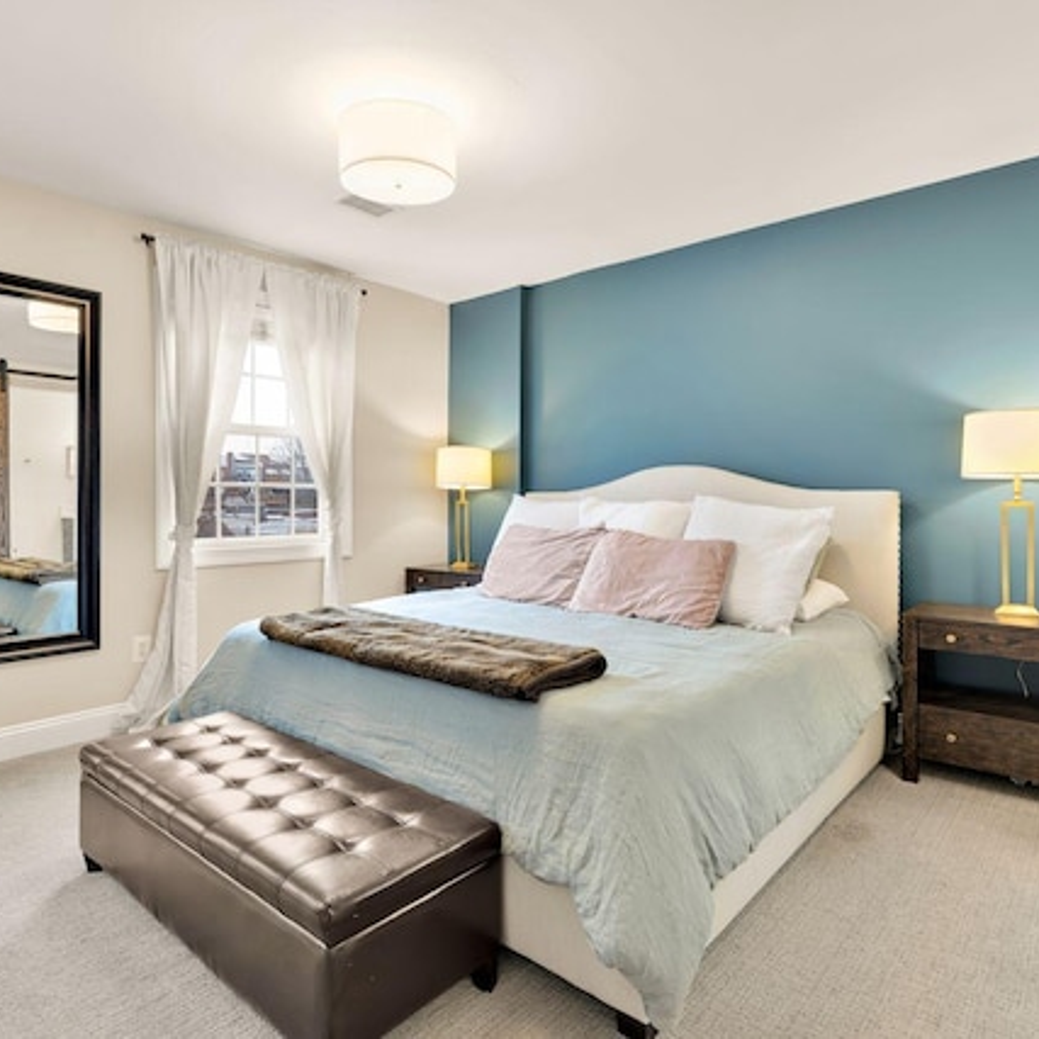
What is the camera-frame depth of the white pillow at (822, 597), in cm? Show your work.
Edges: (796, 619), (847, 594)
Physical size across the line of sight ≈ 23.2 cm
Size in pixels = √((847 − 796)² + (619 − 594)²) = 57 px
Focal length ≈ 740 px
Distance = focal length × physical size ÷ size in pixels = 740 × 23.2 ÷ 57 = 301.2 cm
